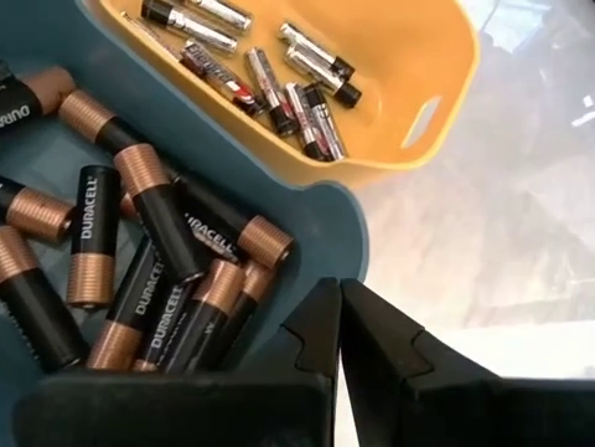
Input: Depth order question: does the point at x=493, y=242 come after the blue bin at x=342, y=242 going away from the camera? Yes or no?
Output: yes
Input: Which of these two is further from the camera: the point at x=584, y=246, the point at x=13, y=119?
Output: Of the point at x=584, y=246 and the point at x=13, y=119, the more remote from the camera is the point at x=584, y=246.
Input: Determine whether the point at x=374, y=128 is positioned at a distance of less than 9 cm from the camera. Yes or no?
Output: no
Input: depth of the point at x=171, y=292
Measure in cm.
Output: The estimated depth of the point at x=171, y=292 from the camera is 13.7 cm.
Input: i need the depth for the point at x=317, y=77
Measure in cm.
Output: The z-distance from the camera to the point at x=317, y=77 is 20.4 cm.
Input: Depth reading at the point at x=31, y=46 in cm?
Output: Looking through the camera, the point at x=31, y=46 is about 14.3 cm away.
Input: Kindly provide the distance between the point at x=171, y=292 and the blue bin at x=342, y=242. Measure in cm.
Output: The blue bin at x=342, y=242 lies at a distance from the point at x=171, y=292 of about 6.1 cm.
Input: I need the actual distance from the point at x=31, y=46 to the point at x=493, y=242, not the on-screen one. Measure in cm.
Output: Taking depth into account, the point at x=31, y=46 and the point at x=493, y=242 are 24.0 cm apart.
